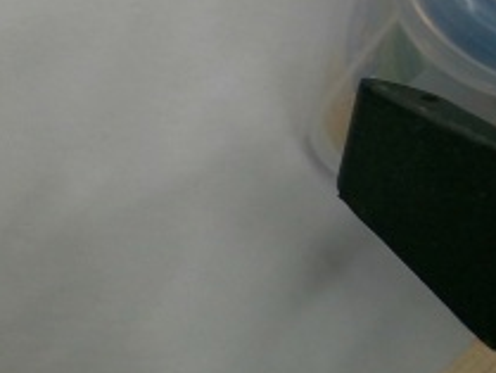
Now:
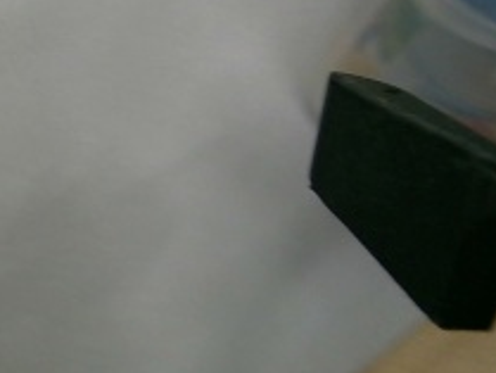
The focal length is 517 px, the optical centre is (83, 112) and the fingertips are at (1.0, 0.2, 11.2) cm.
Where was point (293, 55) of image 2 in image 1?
[289, 87]
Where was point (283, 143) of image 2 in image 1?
[284, 170]
